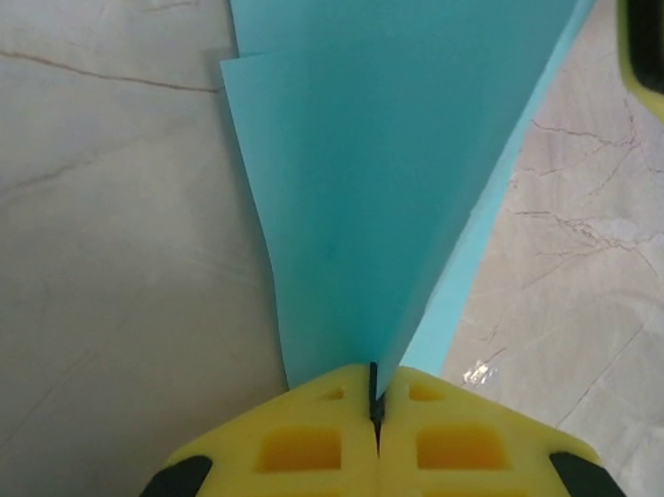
Estimate how far the paper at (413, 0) sits to the left or right of the gripper tips. Measure in mm.
Answer: right by 6 millimetres
how far ahead of the gripper tips is the paper along its axis
Measure in mm.
Answer: 21 millimetres
